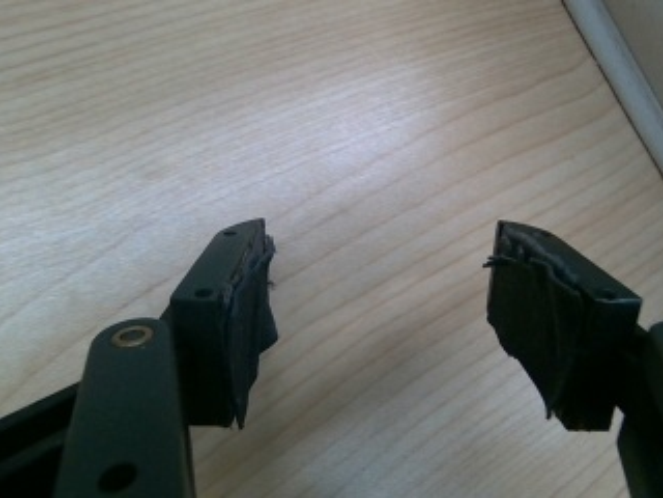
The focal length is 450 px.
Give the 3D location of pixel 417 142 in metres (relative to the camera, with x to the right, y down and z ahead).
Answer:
(0.025, -0.031, 0.132)

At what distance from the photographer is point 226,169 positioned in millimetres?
117

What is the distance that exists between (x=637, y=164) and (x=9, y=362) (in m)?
0.19

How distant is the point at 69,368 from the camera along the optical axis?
10.1cm

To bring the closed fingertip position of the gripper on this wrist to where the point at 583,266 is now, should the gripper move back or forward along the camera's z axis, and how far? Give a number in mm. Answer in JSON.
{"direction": "back", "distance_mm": 34}

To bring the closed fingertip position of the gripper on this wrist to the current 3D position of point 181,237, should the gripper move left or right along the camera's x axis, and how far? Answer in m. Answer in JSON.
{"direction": "left", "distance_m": 0.048}

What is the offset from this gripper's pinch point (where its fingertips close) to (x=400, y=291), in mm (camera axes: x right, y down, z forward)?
(8, 10, 12)

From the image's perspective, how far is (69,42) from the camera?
0.367ft

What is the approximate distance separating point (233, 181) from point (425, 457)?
88 millimetres

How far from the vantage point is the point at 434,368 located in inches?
4.80

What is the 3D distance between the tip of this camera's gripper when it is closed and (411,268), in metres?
0.02

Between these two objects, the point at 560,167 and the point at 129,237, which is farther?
the point at 560,167

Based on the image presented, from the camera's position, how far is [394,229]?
0.13 metres

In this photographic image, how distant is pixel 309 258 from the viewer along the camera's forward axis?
11.8cm

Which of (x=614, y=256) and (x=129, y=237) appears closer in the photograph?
(x=129, y=237)

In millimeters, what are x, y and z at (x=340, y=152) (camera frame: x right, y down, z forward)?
(3, -27, 125)

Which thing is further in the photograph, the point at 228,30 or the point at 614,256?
the point at 614,256

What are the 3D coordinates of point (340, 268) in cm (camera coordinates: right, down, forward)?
(0.2, 0.5, 12.0)

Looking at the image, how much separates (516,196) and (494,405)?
0.06 meters

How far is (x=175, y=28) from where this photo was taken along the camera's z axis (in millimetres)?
119

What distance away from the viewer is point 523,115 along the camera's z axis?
0.14 metres

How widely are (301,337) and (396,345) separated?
1.02 inches

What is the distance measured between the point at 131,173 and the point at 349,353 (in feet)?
0.23

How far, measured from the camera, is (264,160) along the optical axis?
4.71 inches
